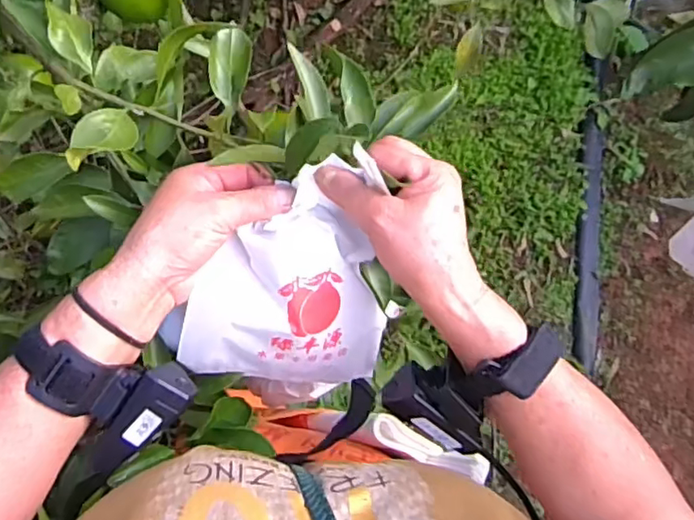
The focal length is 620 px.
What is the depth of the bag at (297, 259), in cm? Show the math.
Opposite edges: (328, 157), (326, 392)
Actual size ≈ 16.2 cm
Apparent size = √((328 - 326)² + (392 - 157)²) = 235 px
Distance = focal length × actual size / apparent size = 620 × 16.2 / 235 = 42.7 cm
